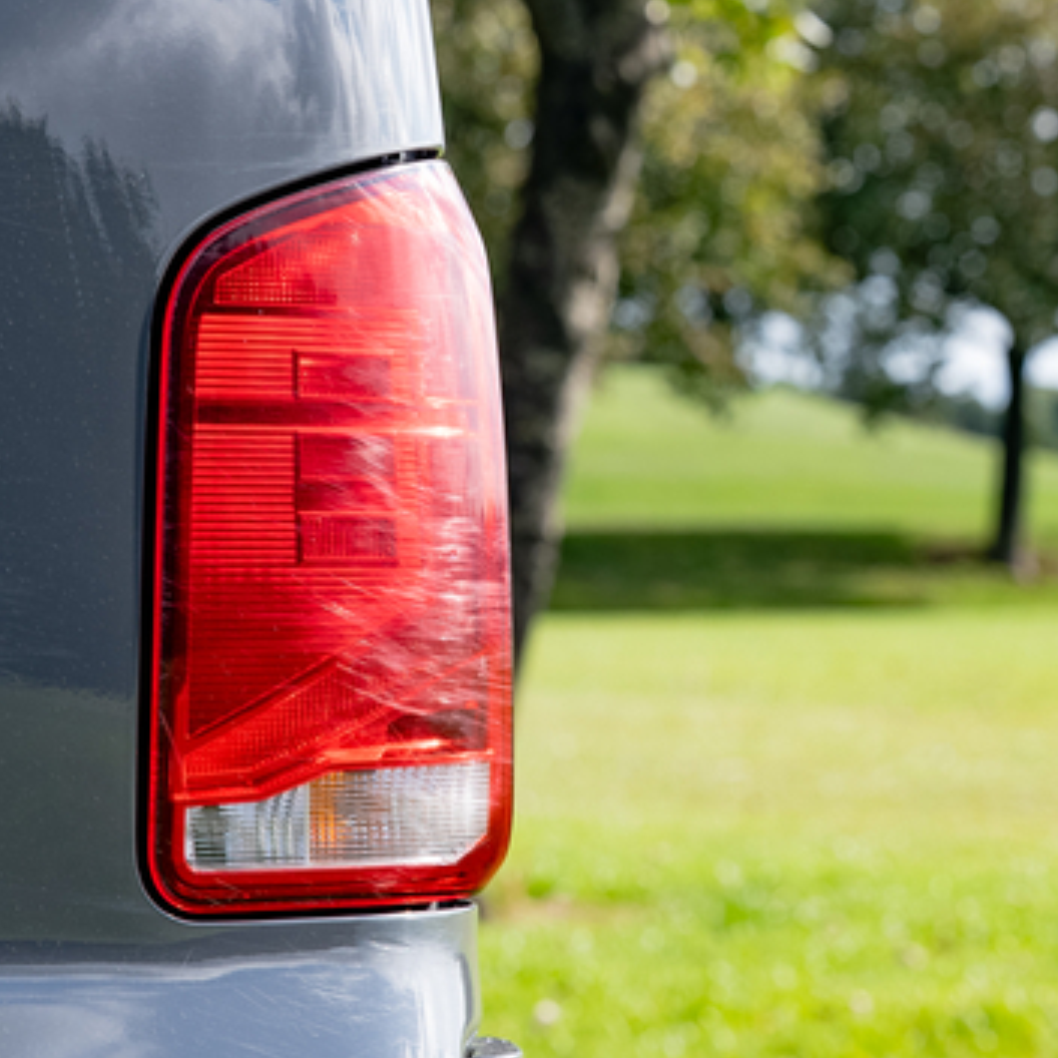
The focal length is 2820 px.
**Tell me the distance between the white reverse light lens seen at (350, 822) and the surface at (31, 16). Use m.**
around 0.46 metres

**Tell me the distance between the red tail light lens seen at (335, 560) and the surface at (205, 990). Use m.**
around 0.24 metres

**Tell me the distance between the surface at (284, 704) and the surface at (353, 506). Use m.**
around 0.11 metres

**Report the depth value at the red tail light lens seen at (335, 560). Use m.**
around 1.51 metres

**Is the white reverse light lens seen at (350, 822) at less than 3.7 metres from the camera?**
yes

